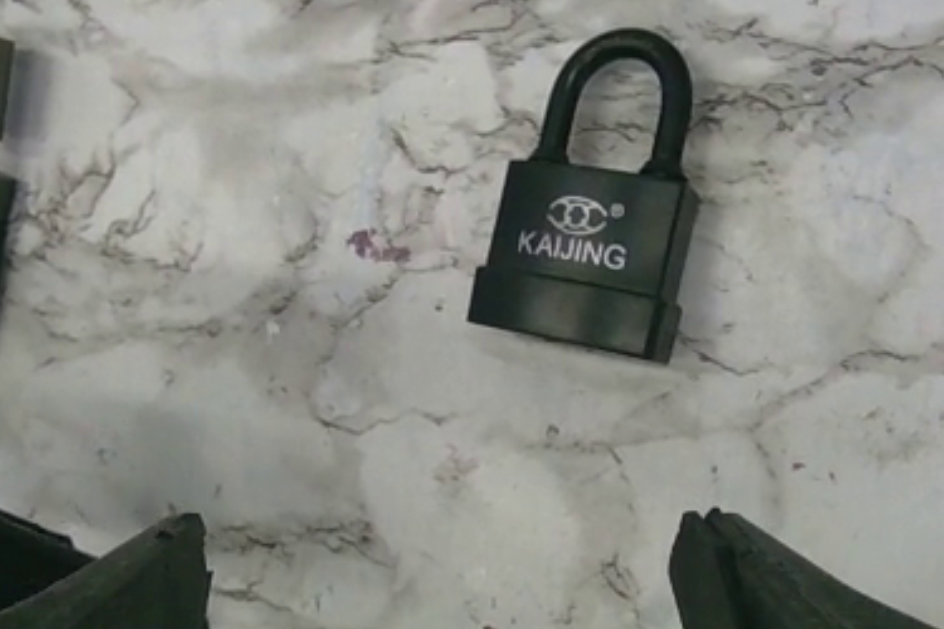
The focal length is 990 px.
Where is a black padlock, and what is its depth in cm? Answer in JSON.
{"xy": [590, 240], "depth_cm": 26.1}
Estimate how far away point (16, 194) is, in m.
0.407
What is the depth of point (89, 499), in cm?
39.2
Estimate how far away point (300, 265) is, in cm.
33.9
